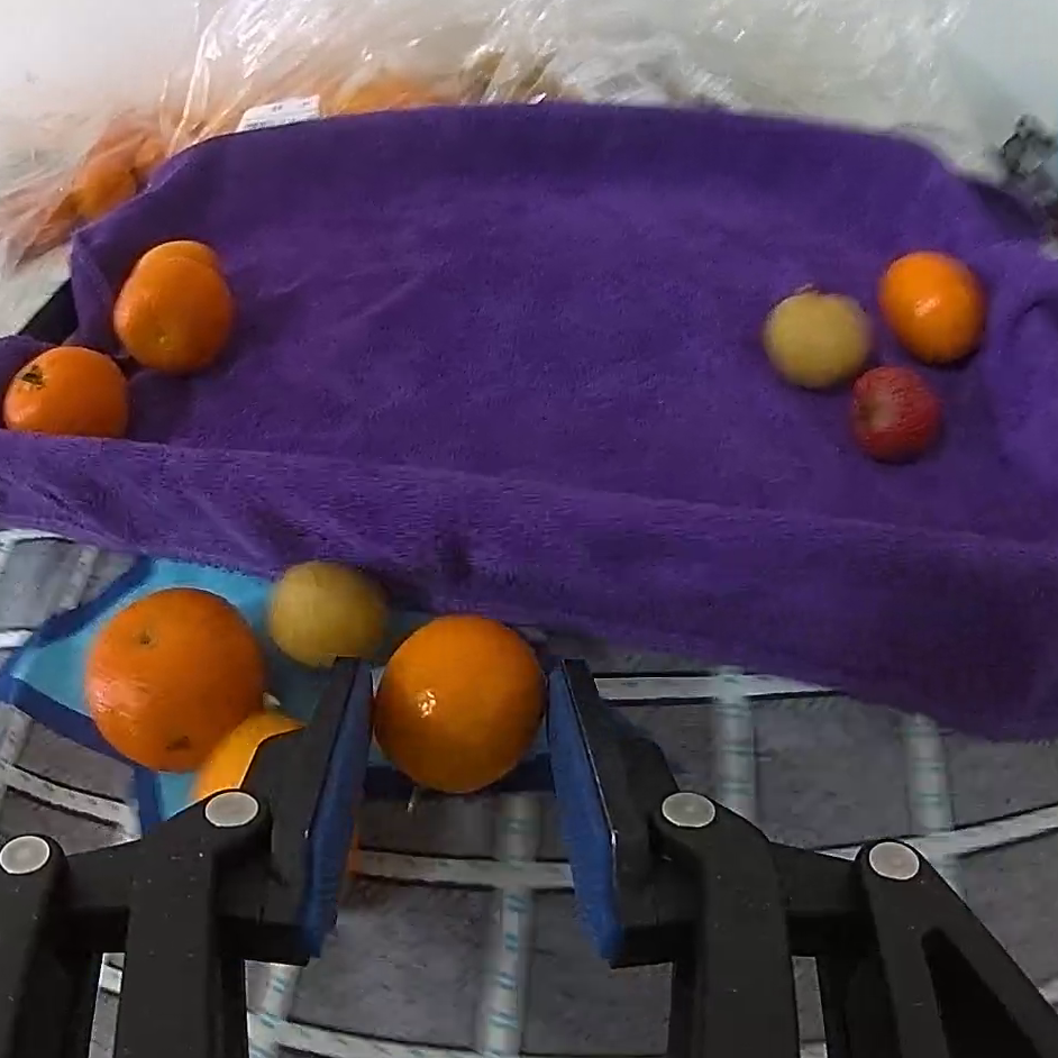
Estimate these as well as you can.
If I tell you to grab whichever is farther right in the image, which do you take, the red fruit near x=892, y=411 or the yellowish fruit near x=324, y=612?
the red fruit

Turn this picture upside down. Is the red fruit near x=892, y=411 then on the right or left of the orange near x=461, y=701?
left

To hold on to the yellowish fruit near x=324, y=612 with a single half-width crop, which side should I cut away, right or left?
right

